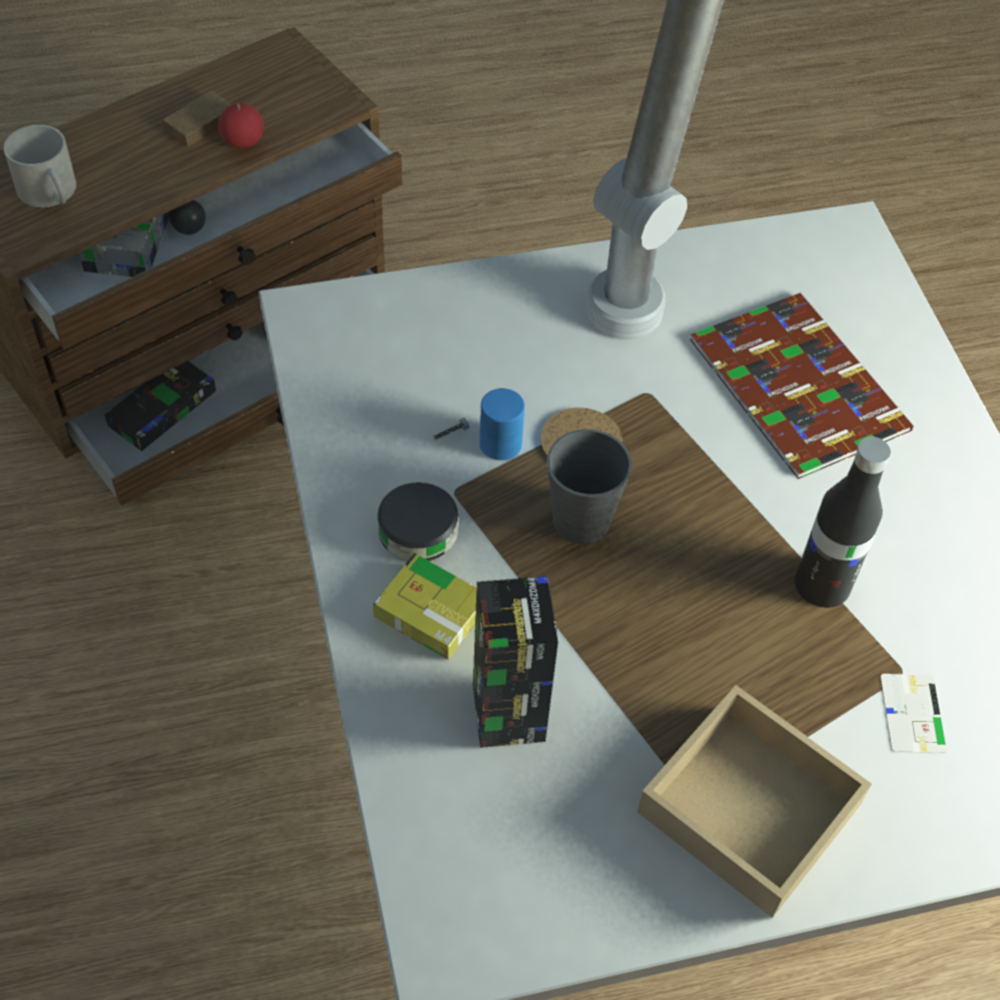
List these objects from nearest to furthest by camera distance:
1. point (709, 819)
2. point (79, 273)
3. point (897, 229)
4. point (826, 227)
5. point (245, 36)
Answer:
point (709, 819)
point (826, 227)
point (79, 273)
point (897, 229)
point (245, 36)

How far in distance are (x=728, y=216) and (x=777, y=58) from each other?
1.680 ft

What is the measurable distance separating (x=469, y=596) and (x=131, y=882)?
2.891 feet

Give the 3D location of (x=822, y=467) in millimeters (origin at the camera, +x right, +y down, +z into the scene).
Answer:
(359, -36, 1672)

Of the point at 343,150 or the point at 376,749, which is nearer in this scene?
the point at 376,749

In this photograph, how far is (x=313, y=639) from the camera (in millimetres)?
2355

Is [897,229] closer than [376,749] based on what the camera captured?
No

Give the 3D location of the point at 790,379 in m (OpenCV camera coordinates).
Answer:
(0.335, -0.139, 1.734)

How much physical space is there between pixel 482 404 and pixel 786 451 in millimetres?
345

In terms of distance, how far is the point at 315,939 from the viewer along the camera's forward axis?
6.813ft

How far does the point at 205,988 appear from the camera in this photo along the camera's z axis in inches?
80.01

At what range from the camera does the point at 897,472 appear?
5.489ft

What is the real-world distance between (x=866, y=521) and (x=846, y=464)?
24.0cm

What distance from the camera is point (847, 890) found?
1387mm

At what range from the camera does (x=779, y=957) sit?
2084 mm

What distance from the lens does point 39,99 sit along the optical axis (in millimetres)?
3075

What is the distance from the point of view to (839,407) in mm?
1712
